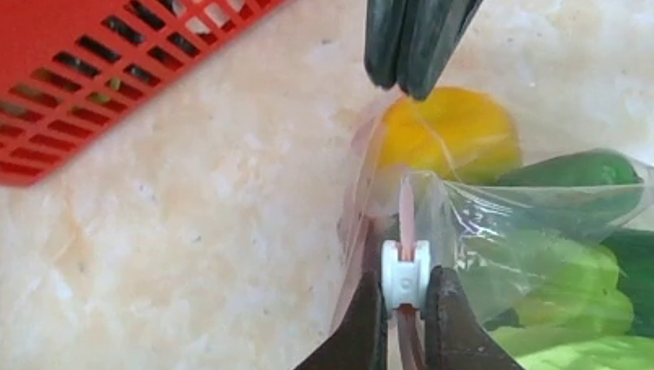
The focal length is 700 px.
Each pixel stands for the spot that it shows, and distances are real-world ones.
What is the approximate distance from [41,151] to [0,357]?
14.3 cm

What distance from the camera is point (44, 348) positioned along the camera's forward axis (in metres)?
0.486

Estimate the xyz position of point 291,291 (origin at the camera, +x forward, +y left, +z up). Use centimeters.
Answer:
(44.7, 2.1, -6.7)

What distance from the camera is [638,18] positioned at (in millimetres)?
424

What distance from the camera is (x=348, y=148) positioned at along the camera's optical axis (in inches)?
18.07

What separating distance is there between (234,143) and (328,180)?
2.83 inches

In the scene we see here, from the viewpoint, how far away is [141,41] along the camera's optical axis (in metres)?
0.442

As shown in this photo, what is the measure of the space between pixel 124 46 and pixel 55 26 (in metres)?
0.049

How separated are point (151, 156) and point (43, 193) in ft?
0.274

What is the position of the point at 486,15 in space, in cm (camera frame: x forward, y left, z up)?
(45.3, -10.5, 11.1)

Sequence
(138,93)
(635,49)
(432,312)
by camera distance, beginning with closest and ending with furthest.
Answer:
(432,312) < (635,49) < (138,93)

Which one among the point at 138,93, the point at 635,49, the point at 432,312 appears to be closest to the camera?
the point at 432,312

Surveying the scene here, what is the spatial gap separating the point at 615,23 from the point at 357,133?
0.179 meters

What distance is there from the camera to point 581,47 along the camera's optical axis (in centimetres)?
43.0

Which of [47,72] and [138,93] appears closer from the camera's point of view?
[47,72]

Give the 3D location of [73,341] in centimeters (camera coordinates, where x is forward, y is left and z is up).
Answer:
(48.2, 16.4, -10.3)

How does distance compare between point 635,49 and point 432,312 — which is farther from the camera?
point 635,49

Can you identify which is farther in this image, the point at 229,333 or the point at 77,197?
the point at 77,197

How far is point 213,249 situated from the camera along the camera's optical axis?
46.9 cm

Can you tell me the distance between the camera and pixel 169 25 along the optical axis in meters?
0.434

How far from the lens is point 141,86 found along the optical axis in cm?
47.1

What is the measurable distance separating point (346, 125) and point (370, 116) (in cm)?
1.7

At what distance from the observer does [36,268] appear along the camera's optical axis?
50.2cm
